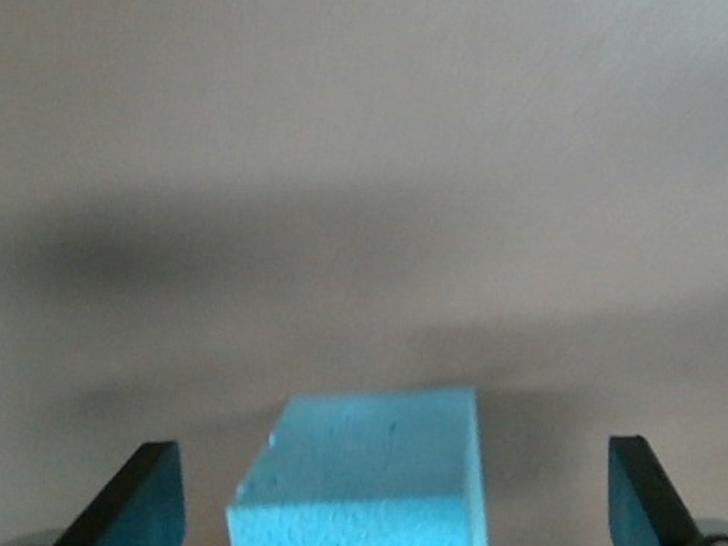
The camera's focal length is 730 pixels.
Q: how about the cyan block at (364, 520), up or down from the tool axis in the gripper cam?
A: down
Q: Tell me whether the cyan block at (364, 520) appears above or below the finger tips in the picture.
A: below
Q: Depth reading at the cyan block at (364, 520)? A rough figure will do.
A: about 0.17 metres
